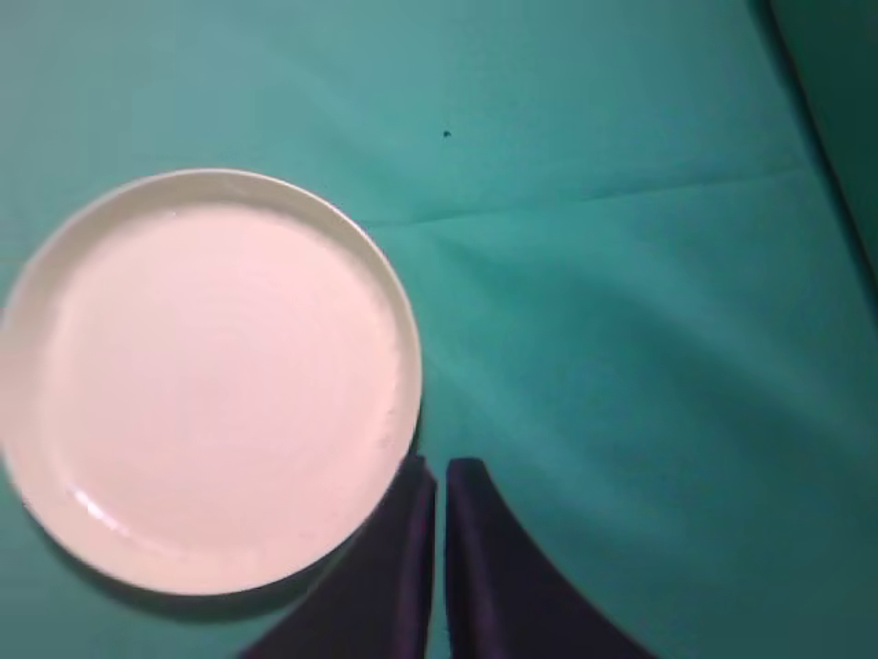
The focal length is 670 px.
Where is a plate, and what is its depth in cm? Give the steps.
Location: (210, 379)
Edge pixels: (211, 170), (211, 595)
Apparent size = 595 - 170 = 425 px
Physical size ~ 19.0 cm
Distance = focal length * physical size / apparent size = 670 * 19.0 / 425 = 30.0 cm
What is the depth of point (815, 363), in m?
0.323
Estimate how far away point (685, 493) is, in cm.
31.0
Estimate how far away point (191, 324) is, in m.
0.321
